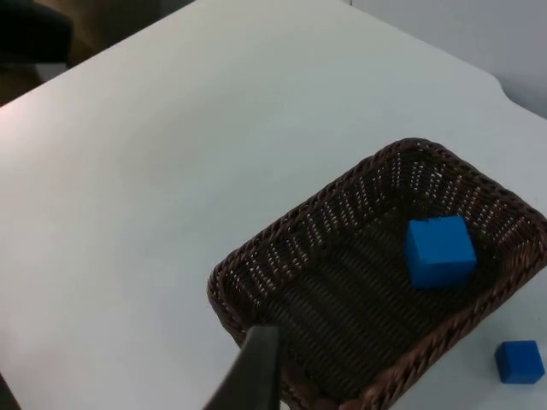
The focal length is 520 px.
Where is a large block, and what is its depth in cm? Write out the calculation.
Position in the image: (438, 251)
Edges: (405, 256), (473, 248)
Span in pixels = sqrt((473 - 405)^2 + (256 - 248)^2) = 68 px
Physical span: about 6.4 cm
Depth = focal length * physical span / span in pixels = 520 * 6.4 / 68 = 48.9 cm
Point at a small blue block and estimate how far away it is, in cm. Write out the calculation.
Position in the image: (520, 360)
Edges: (518, 340), (520, 384)
Span in pixels = sqrt((520 - 518)^2 + (384 - 340)^2) = 44 px
Physical span: about 3.9 cm
Depth = focal length * physical span / span in pixels = 520 * 3.9 / 44 = 46.1 cm
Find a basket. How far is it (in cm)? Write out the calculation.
Position in the image: (283, 230)
Edges: (315, 194), (449, 349)
Span in pixels = sqrt((449 - 315)^2 + (349 - 194)^2) = 205 px
Physical span: about 19.3 cm
Depth = focal length * physical span / span in pixels = 520 * 19.3 / 205 = 49.0 cm
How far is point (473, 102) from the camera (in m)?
0.69
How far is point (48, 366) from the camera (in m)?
0.52
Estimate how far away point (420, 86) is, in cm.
71.7
